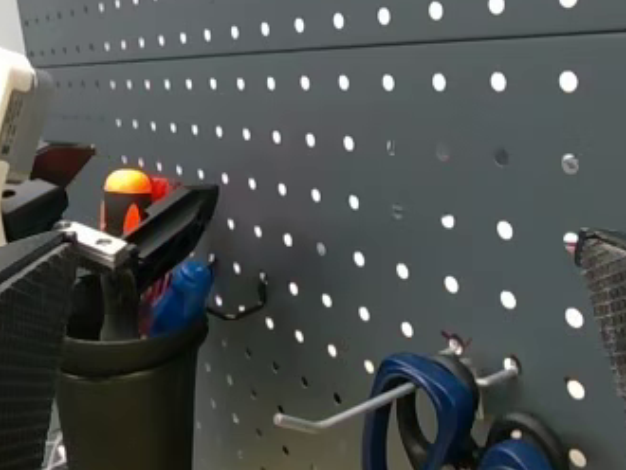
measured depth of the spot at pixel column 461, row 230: 10.0 in
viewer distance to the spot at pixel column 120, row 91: 17.8 in
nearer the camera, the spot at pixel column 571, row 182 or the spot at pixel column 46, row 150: the spot at pixel column 571, row 182
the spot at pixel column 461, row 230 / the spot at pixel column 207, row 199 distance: 4.8 in
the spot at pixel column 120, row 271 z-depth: 11.5 in
